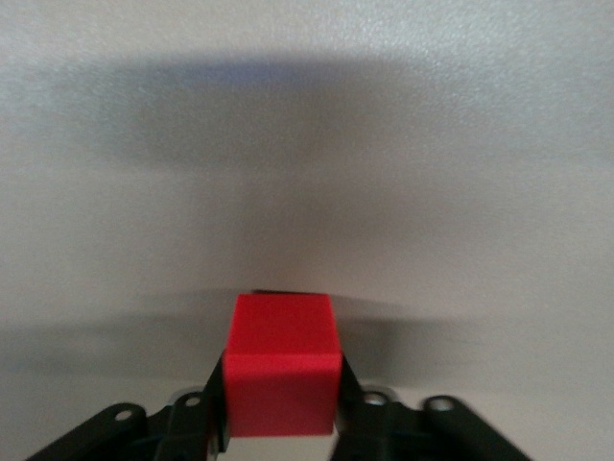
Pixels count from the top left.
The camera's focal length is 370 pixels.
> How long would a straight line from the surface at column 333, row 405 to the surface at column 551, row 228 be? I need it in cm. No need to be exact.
10 cm
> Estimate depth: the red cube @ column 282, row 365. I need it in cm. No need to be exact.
12 cm
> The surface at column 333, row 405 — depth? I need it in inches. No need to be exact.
5 in
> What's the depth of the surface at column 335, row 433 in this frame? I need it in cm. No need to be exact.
17 cm
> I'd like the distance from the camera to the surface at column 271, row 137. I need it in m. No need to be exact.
0.12 m
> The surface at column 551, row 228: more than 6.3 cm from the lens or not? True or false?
true
